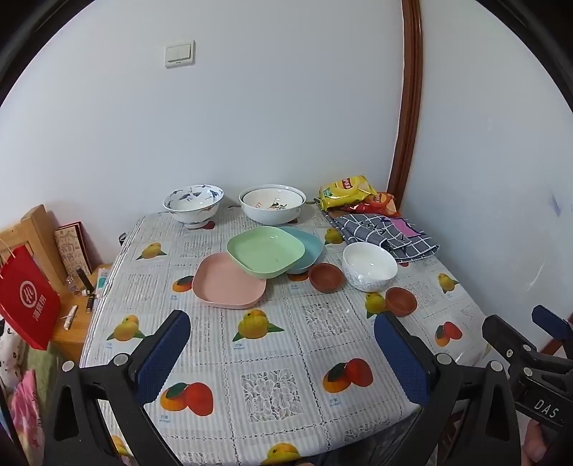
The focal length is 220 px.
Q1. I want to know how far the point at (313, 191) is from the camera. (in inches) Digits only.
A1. 30.5

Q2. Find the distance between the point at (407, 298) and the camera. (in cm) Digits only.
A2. 39.0

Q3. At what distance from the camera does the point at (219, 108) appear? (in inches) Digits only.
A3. 21.3

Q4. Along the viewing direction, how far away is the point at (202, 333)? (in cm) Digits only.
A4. 33.7

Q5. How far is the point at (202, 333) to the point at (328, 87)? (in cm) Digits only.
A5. 76.0

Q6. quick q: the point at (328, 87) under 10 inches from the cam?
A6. no

